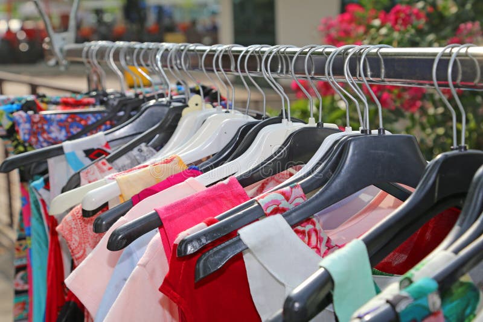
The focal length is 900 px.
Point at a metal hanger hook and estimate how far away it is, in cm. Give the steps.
Pixel: (456, 93)
Edges: (457, 49), (462, 148)
Size in pixels = √((462 − 457)² + (148 − 49)²) = 99 px
Real size ≈ 10.5 cm
Distance from the camera = focal length × real size ÷ size in pixels = 900 × 10.5 ÷ 99 = 95.5 cm
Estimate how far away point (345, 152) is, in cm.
104.8
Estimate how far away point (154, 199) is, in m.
1.160
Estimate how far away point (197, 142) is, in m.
1.330
